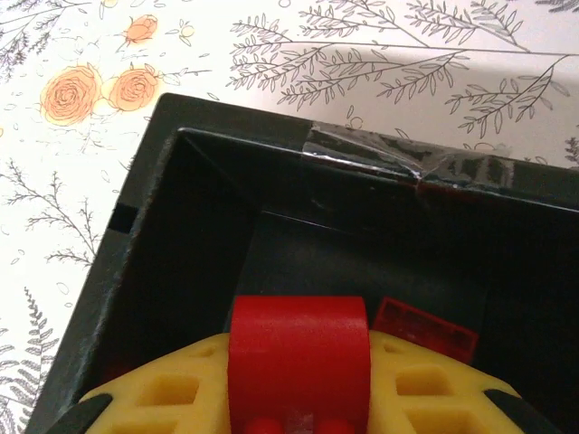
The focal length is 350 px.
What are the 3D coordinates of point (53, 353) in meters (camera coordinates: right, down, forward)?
(-0.113, 0.065, 0.166)

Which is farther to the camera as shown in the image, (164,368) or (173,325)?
(173,325)

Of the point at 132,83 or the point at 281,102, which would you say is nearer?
the point at 281,102

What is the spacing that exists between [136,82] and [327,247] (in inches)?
5.54

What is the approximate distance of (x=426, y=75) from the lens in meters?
0.163

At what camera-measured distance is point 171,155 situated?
90mm

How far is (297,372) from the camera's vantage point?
0.221 feet

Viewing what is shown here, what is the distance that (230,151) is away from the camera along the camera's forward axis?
9.4cm

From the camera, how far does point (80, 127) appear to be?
194 millimetres

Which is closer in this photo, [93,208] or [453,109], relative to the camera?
[453,109]

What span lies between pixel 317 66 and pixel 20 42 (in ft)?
0.625

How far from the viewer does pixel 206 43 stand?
191 mm

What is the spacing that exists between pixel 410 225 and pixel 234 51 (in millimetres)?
136

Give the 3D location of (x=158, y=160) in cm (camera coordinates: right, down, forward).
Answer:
(-3.4, -1.4, 8.9)

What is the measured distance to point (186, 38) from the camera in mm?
195

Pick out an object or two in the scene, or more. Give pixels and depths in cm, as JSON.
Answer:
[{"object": "red lego", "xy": [298, 347], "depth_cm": 7.0}]

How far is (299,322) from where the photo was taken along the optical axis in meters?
0.073

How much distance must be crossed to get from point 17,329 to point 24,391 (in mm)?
29
